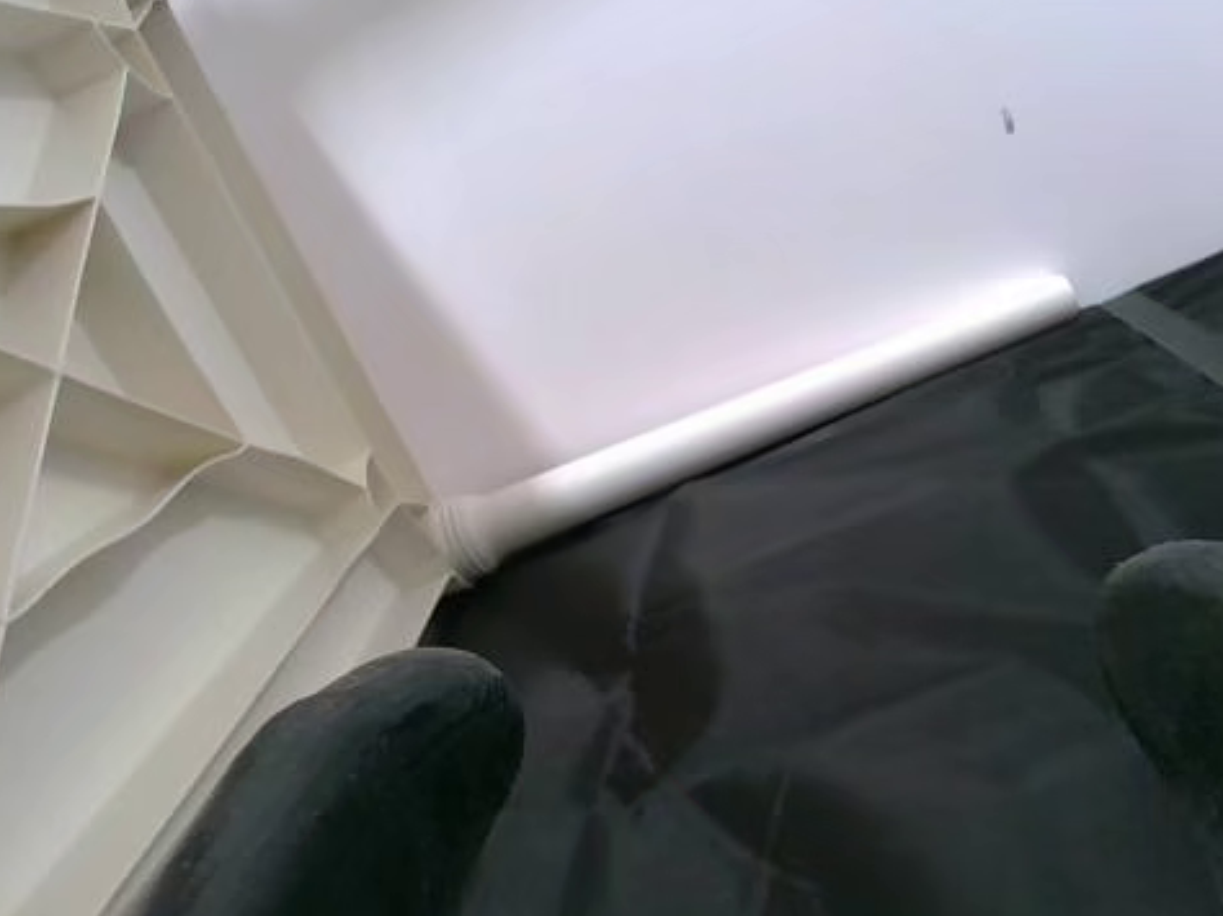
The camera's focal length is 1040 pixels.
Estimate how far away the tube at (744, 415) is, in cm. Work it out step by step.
Actual size ≈ 37.7 cm
Edge pixels: (445, 548), (1061, 276)
Apparent size = √((1061 - 445)² + (548 - 276)²) = 673 px
Depth = focal length × actual size / apparent size = 1040 × 37.7 / 673 = 58.3 cm
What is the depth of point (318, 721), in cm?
7.6
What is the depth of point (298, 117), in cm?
54.6
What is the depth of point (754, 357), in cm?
59.3
